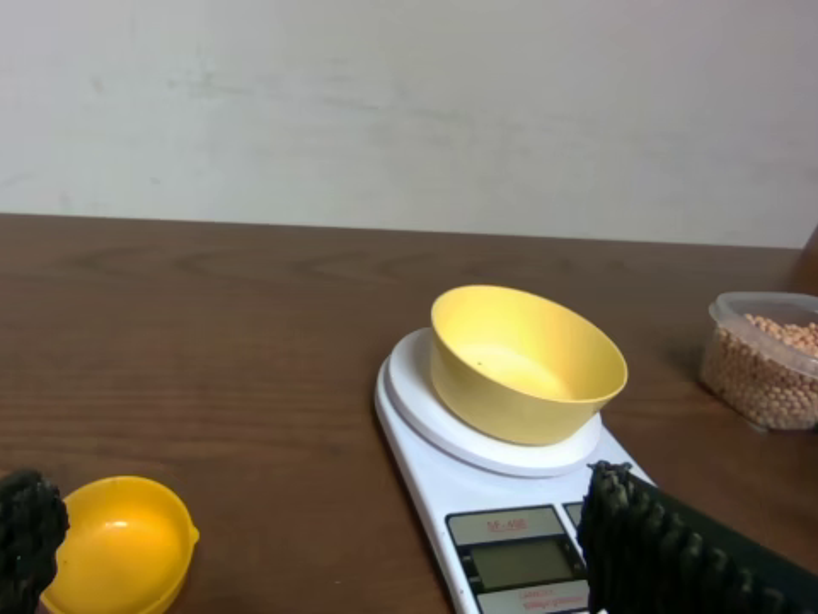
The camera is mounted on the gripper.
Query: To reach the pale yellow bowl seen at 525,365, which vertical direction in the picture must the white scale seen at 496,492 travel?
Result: up
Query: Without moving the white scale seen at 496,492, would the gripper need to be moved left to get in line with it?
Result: no
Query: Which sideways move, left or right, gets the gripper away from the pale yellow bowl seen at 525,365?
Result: left
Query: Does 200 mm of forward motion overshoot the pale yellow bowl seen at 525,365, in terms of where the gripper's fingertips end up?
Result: no
